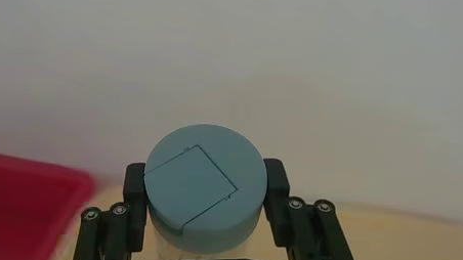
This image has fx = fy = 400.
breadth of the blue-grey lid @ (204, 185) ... 4.7 cm
